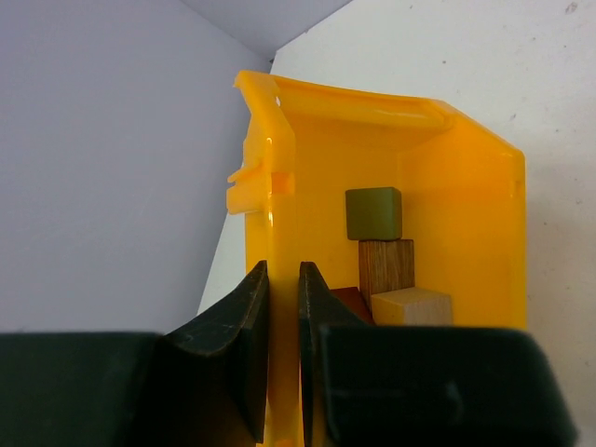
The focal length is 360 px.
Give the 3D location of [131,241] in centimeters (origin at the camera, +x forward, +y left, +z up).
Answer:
(54.9, 26.2, -2.3)

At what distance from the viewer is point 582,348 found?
0.19m

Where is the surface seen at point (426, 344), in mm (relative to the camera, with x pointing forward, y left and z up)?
(33, -11, -11)

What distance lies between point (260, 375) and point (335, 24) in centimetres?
54.8

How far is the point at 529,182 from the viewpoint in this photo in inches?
9.41

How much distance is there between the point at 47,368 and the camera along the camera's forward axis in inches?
1.24

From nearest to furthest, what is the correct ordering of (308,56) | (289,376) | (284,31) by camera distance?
(289,376) → (308,56) → (284,31)

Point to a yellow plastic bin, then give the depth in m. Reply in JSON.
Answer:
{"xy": [466, 214], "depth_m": 0.195}

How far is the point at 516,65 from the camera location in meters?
0.27

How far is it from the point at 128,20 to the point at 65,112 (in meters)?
0.17

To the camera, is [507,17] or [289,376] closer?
[289,376]

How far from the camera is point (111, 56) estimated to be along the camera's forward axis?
53.2cm

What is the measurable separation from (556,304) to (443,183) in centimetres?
9.5

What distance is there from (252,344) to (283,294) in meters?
0.04

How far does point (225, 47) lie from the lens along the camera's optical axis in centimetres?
64.2

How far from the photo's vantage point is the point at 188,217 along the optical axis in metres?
0.60

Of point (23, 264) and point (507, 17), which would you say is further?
point (23, 264)

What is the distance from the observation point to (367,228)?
0.22 m
